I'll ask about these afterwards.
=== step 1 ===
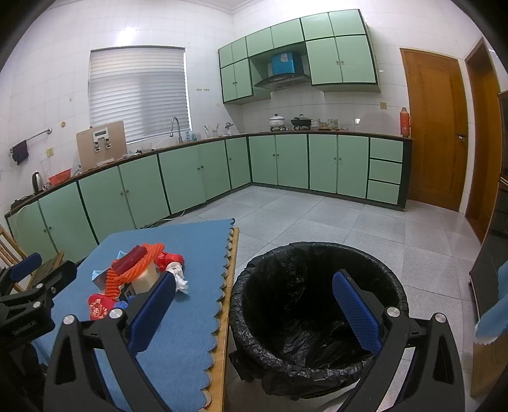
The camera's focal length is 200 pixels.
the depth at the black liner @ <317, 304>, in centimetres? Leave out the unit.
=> 47
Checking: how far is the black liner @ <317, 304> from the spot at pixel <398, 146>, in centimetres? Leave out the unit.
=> 184
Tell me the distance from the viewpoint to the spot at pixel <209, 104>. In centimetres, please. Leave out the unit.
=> 263
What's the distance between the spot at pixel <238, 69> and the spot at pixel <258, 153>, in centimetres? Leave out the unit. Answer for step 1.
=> 143
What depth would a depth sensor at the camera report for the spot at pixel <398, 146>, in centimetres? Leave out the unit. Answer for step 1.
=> 145
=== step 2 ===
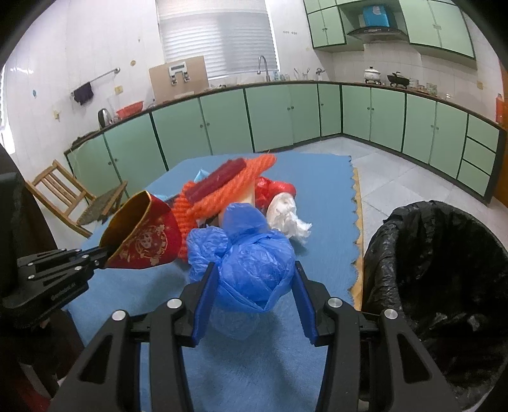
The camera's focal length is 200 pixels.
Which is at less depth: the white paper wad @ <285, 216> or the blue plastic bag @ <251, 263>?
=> blue plastic bag
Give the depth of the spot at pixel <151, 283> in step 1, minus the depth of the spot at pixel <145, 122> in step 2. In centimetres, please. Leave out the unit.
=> -98
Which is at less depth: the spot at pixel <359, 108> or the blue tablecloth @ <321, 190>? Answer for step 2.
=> blue tablecloth @ <321, 190>
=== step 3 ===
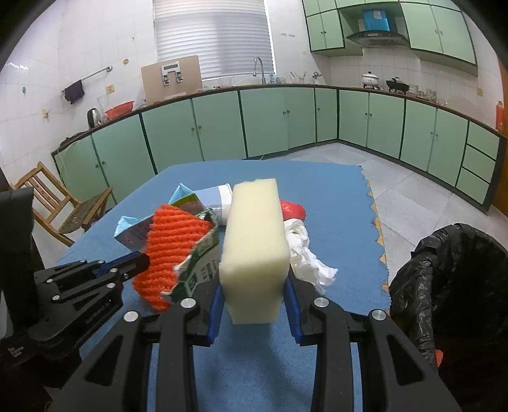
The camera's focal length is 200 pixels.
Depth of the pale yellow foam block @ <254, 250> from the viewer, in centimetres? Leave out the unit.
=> 10
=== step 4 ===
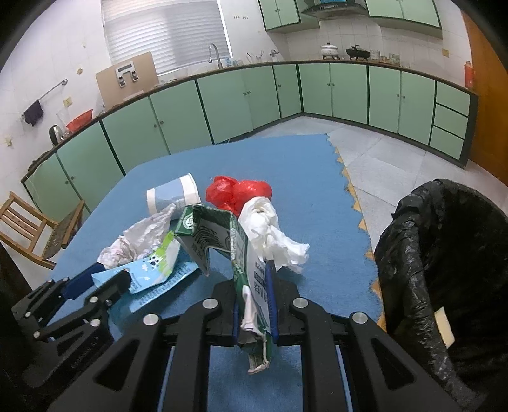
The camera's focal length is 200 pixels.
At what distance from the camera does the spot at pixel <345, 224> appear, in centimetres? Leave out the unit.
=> 20
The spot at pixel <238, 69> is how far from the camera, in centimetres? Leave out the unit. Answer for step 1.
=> 235
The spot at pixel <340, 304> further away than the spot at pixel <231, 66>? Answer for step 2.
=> no
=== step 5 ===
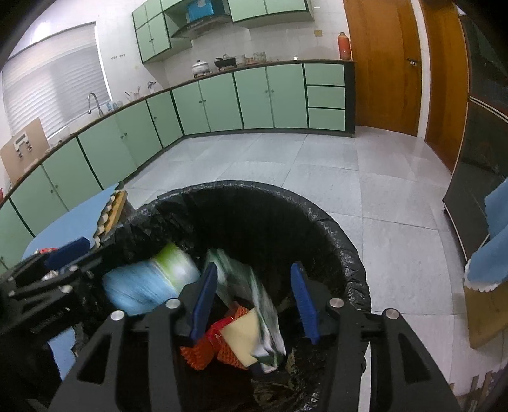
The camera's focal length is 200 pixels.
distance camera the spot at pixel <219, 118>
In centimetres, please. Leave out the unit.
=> 208
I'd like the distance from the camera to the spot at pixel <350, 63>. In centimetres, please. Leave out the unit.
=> 115
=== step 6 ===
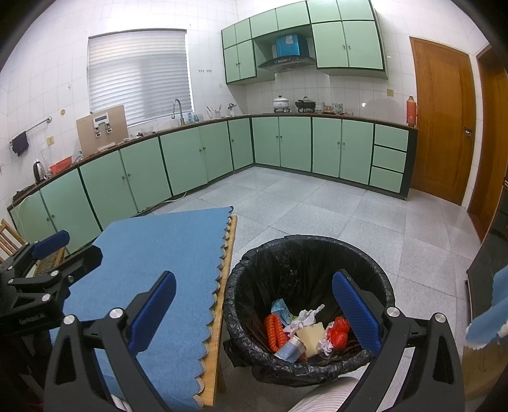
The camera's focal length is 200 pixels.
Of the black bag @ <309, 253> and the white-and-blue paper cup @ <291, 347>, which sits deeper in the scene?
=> black bag
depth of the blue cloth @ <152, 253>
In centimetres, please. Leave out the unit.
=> 50
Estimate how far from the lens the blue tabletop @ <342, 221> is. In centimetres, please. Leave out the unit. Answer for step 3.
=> 26
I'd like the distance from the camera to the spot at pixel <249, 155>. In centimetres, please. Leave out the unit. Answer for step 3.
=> 186
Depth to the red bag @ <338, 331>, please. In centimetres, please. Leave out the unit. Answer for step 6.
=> 39
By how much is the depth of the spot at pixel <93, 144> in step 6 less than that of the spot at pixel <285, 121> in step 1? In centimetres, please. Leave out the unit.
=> 139
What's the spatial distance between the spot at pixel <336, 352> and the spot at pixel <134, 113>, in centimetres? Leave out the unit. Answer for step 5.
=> 237
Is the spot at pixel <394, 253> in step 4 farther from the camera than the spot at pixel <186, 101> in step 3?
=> no
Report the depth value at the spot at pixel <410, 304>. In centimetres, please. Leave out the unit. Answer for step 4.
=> 11
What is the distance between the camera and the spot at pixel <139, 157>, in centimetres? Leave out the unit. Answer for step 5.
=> 184
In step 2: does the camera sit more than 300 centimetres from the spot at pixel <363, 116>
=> no
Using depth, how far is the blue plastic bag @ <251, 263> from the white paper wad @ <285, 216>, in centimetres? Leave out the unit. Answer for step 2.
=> 14
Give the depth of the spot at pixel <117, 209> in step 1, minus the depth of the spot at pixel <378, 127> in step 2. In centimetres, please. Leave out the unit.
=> -24
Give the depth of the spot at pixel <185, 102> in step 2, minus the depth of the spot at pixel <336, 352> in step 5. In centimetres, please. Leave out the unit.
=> 135
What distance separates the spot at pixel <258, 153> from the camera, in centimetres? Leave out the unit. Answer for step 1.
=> 265
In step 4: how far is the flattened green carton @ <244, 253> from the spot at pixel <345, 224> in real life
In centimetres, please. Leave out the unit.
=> 15
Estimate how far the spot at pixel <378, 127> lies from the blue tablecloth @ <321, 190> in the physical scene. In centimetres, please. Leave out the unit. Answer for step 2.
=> 217
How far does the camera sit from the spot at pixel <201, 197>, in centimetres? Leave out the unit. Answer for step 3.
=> 28
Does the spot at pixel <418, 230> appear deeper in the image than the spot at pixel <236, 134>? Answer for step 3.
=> no
